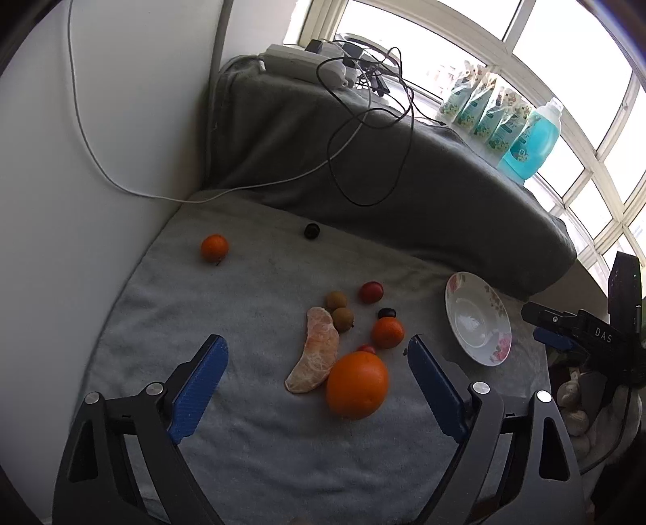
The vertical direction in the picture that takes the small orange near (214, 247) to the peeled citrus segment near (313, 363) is down.
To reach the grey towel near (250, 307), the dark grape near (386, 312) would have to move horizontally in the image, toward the left.
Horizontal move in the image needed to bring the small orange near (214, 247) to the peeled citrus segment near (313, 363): right.
